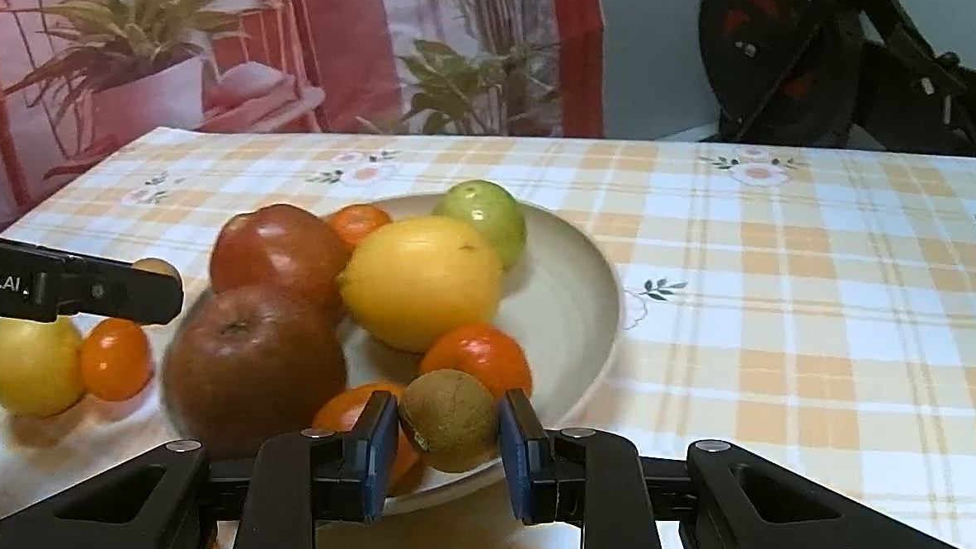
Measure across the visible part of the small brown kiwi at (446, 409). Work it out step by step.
True size ≈ 2.4 cm
Edge pixels: (429, 373), (475, 466)
Size in pixels = √((475 - 429)² + (466 - 373)²) = 104 px
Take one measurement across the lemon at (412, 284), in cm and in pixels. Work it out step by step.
True size ≈ 6.0 cm
Edge pixels: (352, 314), (490, 247)
Size in pixels = √((490 - 352)² + (314 - 247)²) = 153 px
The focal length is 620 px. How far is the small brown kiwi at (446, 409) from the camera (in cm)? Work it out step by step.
Depth = focal length · true size / size in pixels = 620 · 2.4 / 104 = 14.3 cm
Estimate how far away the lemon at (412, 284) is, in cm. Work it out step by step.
Depth = focal length · true size / size in pixels = 620 · 6.0 / 153 = 24.3 cm
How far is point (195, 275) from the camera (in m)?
0.353
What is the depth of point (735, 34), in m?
1.192
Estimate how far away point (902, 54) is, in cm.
68.2
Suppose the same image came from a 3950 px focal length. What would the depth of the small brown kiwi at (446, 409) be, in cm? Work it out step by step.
Depth = focal length · true size / size in pixels = 3950 · 2.4 / 104 = 91.2 cm
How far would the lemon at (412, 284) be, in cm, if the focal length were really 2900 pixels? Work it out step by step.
Depth = focal length · true size / size in pixels = 2900 · 6.0 / 153 = 113.7 cm
